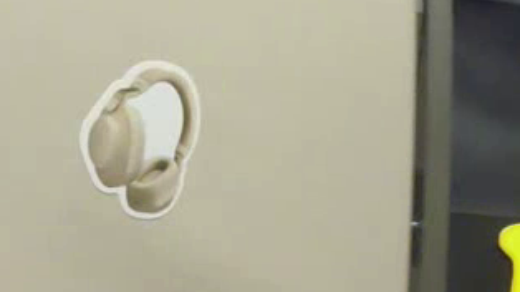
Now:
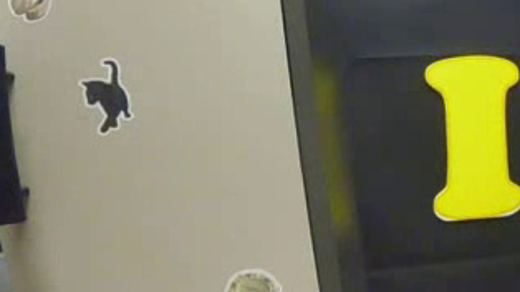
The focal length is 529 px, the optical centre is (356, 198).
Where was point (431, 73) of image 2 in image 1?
[506, 237]
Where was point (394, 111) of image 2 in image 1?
[461, 269]
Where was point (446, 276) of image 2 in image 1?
out of view
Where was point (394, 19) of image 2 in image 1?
[477, 168]
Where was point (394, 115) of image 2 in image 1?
[460, 272]
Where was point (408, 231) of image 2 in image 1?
out of view
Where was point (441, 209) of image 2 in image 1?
out of view
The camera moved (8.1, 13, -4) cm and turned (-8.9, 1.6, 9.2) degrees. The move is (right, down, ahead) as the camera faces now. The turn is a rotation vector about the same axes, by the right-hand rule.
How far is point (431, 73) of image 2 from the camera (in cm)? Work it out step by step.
In image 1: (506, 237)
Lens distortion: too large to triangulate
Estimated depth: about 83.0 cm
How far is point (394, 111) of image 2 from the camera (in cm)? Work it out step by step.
In image 1: (461, 269)
Lens distortion: too large to triangulate
Estimated depth: about 82.9 cm
